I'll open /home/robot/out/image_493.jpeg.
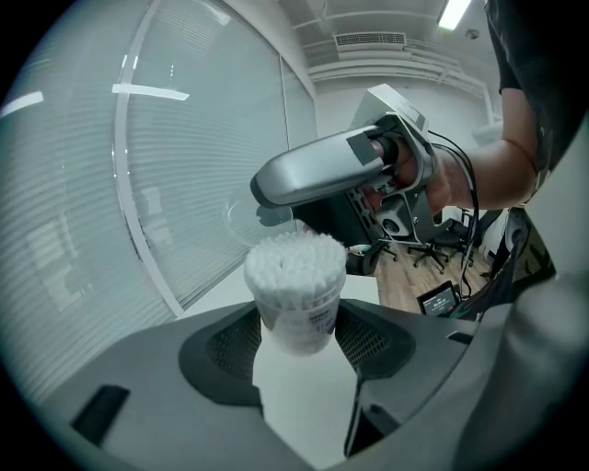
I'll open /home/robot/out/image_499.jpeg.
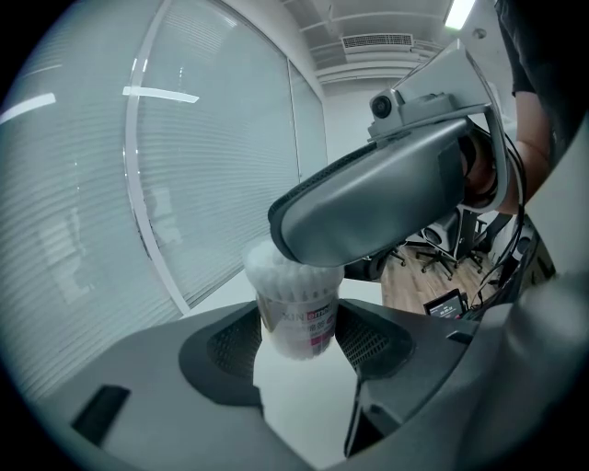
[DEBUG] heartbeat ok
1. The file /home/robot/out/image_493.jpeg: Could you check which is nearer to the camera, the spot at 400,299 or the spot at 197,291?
spot at 197,291
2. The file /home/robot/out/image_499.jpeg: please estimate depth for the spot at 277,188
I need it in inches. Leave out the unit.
34.7
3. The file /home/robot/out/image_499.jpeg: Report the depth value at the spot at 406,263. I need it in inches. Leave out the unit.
63.7
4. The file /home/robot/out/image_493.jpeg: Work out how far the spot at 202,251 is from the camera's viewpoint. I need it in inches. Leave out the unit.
18.9
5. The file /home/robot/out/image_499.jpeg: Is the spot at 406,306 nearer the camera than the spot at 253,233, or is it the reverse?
spot at 253,233
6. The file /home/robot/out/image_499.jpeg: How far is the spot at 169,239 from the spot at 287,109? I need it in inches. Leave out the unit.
46.1
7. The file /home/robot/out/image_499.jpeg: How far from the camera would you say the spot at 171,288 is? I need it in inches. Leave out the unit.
13.5
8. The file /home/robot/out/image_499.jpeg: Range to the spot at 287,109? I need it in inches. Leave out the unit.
33.9
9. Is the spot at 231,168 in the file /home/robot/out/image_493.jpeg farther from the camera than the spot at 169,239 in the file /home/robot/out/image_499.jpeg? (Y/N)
Y
